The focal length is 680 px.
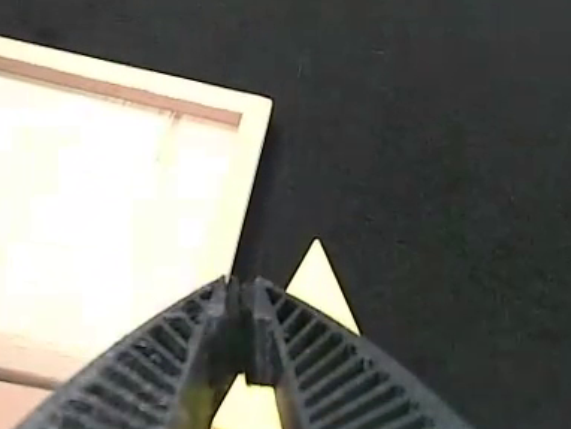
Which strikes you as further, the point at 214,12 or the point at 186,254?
the point at 214,12

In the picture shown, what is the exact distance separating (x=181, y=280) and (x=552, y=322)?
0.12 metres

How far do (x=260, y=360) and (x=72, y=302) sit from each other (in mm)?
96

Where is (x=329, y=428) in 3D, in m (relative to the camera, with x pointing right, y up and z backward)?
(0.006, -0.029, -0.093)

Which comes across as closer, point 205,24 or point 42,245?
point 42,245

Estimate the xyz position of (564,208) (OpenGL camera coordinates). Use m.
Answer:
(0.098, 0.002, -0.238)

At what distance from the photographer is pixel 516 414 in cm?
19.7

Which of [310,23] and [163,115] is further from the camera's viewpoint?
[310,23]

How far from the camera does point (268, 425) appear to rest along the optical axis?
0.18 m

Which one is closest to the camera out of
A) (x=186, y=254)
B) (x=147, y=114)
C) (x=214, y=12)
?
(x=186, y=254)

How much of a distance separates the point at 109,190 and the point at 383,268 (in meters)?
0.09

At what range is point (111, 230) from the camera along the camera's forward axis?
211 mm

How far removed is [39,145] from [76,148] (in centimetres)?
1.2

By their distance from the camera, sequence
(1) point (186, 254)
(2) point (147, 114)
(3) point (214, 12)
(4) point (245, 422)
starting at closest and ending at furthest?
(4) point (245, 422) → (1) point (186, 254) → (2) point (147, 114) → (3) point (214, 12)

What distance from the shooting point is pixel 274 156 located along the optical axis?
0.23 metres

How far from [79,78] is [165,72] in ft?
0.10

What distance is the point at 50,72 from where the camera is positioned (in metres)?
0.24

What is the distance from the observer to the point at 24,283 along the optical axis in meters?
0.20

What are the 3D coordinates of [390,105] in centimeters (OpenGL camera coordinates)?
(4.0, 4.1, -25.6)

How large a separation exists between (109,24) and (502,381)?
0.623 feet

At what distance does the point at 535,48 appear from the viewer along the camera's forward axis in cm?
28.2

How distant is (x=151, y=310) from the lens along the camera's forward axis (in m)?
0.20

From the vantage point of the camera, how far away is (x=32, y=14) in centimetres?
26.0
